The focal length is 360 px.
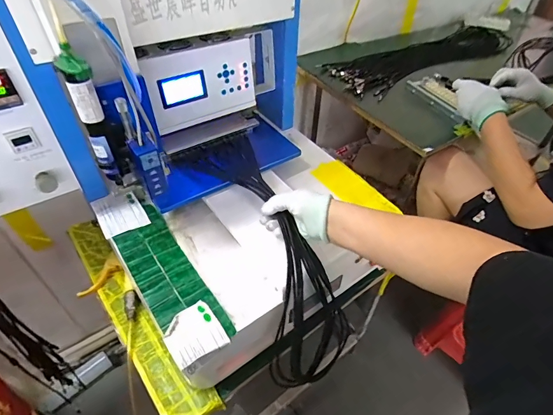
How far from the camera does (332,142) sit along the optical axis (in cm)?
140.8

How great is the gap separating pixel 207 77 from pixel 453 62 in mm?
902

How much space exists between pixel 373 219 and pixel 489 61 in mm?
1119

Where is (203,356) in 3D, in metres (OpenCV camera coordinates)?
(-0.095, 0.198, 0.487)

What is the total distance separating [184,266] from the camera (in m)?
0.585

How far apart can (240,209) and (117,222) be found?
0.205 m

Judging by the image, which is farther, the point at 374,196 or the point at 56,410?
the point at 56,410

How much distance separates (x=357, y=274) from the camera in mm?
628

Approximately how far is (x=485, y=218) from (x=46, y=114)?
829 mm

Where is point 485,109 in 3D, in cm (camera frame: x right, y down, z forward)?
(43.3, -20.3, 69.9)

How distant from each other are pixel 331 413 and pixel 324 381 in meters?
0.091

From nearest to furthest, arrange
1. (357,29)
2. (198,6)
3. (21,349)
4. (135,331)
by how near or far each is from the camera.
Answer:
1. (198,6)
2. (135,331)
3. (21,349)
4. (357,29)

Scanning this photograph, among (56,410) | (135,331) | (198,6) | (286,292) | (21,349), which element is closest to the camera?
(286,292)

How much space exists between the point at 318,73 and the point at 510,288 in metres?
0.840

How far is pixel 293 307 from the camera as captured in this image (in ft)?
1.762

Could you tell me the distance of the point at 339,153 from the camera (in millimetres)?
1396

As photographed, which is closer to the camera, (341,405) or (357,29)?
(341,405)

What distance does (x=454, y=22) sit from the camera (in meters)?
1.373

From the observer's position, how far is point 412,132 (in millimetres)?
959

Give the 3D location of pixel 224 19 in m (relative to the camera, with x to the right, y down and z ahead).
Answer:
(-0.087, -0.320, 0.619)

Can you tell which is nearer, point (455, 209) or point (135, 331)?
point (135, 331)

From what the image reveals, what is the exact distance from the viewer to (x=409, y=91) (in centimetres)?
92.6

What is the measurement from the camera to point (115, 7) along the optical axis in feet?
1.529
